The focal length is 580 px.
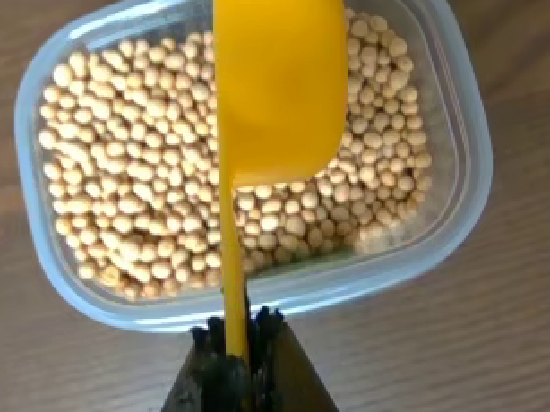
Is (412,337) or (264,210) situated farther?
(412,337)

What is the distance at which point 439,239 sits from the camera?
0.641 ft

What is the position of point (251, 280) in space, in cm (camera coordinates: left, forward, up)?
(0.8, 20.4, -2.5)

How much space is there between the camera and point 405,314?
0.27 metres

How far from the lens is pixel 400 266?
195 millimetres

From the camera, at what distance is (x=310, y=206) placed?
22.6cm

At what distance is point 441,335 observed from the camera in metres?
0.26

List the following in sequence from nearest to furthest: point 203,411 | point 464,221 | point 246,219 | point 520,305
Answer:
point 203,411 < point 464,221 < point 246,219 < point 520,305

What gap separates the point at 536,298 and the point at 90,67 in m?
0.21

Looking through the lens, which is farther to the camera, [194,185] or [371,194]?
[371,194]

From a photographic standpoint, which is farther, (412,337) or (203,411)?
(412,337)

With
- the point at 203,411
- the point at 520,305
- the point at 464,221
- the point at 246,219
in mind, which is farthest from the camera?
the point at 520,305

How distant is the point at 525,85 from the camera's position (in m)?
0.27

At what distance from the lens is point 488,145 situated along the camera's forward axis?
192mm

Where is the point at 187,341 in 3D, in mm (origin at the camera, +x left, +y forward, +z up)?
(41, 272, -62)

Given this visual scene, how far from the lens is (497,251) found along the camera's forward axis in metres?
0.26

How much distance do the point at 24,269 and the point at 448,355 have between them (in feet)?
0.66

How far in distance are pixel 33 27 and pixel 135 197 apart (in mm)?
137

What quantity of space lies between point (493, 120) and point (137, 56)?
16.0 centimetres

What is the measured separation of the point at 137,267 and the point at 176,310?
2.3 centimetres

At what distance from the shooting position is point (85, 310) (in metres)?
0.20

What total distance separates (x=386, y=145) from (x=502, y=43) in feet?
0.28

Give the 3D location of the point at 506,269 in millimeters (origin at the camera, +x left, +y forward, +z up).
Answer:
(-100, 263, -27)
